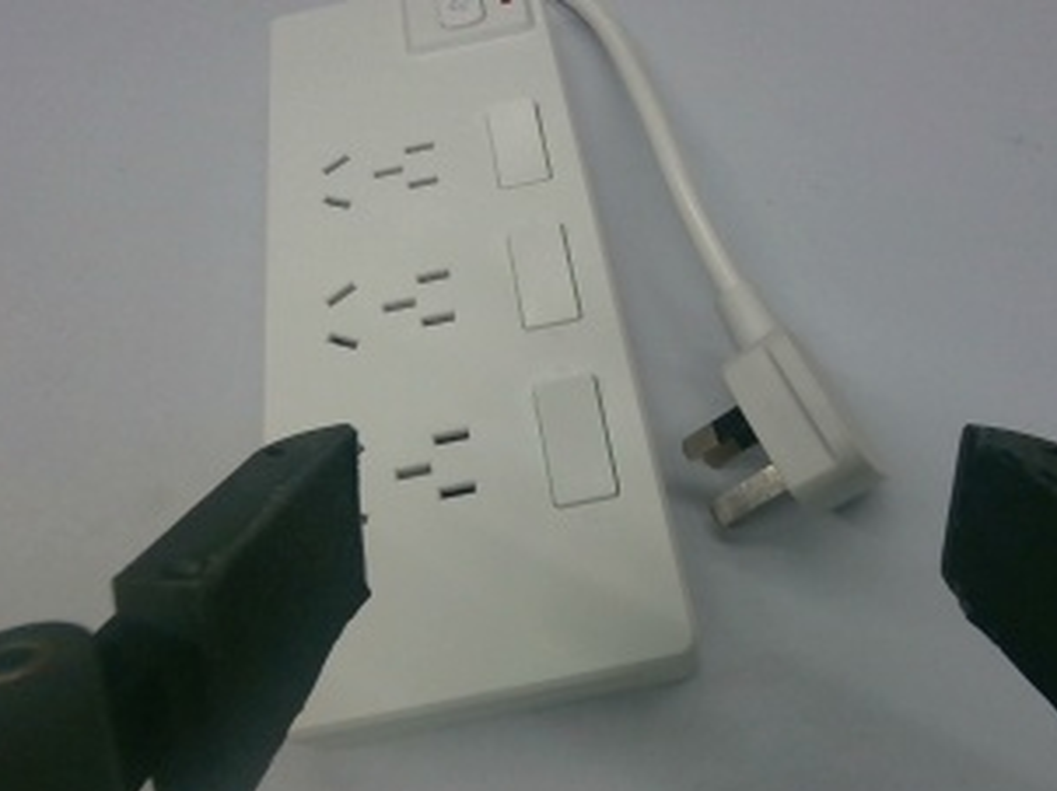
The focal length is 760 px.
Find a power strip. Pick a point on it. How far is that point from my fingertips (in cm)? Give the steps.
Where the fingertips would meet: pixel (643, 463), depth ≈ 11.2 cm
Power strip: pixel (446, 330), depth ≈ 18.0 cm
Forward = object depth - fingertip depth = 18.0 - 11.2 = 6.8 cm
Right of the fingertips ≈ -4.1 cm
Down from the fingertips ≈ -2.7 cm
Distance = sqrt(forward^2 + right^2 + down^2) = sqrt(6.8^2 + (-4.1)^2 + (-2.7)^2) = 8.4 cm
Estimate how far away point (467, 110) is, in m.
0.211
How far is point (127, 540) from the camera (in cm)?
19.1
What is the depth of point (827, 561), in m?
0.173
